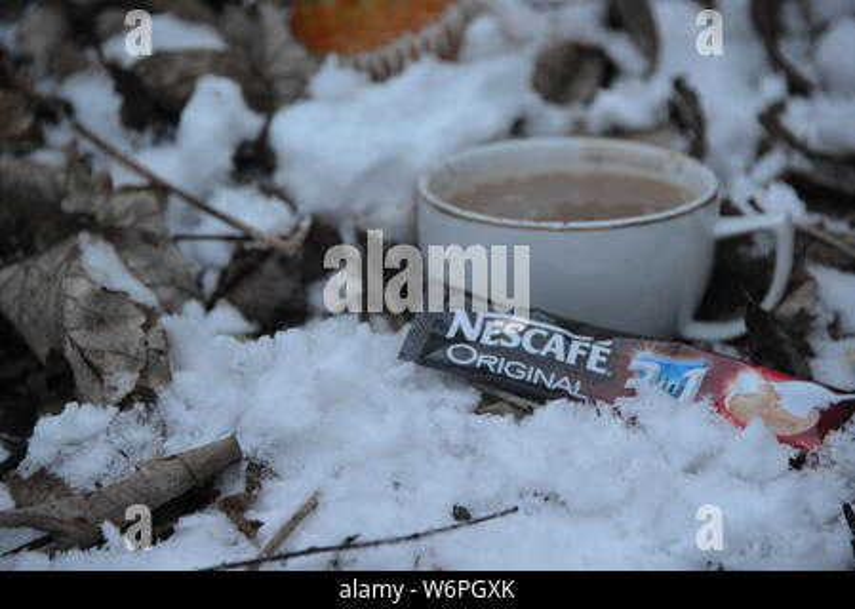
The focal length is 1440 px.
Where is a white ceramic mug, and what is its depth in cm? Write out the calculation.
Location: (604, 252)
Opposite edges: (417, 187), (783, 286)
Size in the image = sqrt((783 - 417)^2 + (286 - 187)^2) = 379 px
True size: about 11.7 cm
Depth = focal length * true size / size in the image = 1440 * 11.7 / 379 = 44.5 cm
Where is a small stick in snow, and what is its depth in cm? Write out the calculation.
Location: (366, 545)
Opposite edges: (210, 568), (518, 510)
Size in the image = sqrt((518 - 210)^2 + (568 - 510)^2) = 313 px
True size: about 8.0 cm
Depth = focal length * true size / size in the image = 1440 * 8.0 / 313 = 36.8 cm
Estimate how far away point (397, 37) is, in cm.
52.8
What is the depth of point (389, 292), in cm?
47.2
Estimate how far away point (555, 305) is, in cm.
44.8
